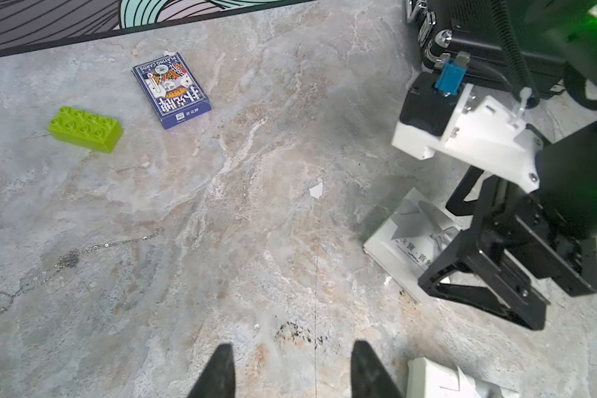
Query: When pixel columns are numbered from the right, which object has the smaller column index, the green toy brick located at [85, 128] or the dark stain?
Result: the dark stain
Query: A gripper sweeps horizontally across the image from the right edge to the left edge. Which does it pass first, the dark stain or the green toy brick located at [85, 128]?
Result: the dark stain
